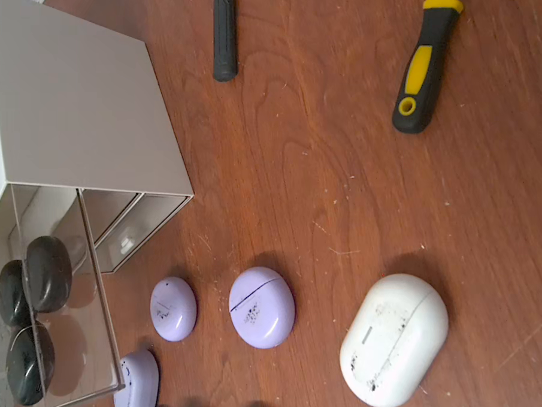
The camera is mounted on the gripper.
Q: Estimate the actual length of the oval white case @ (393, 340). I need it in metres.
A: 0.06 metres, roughly.
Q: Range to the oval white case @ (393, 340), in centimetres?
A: It's 19 centimetres away.
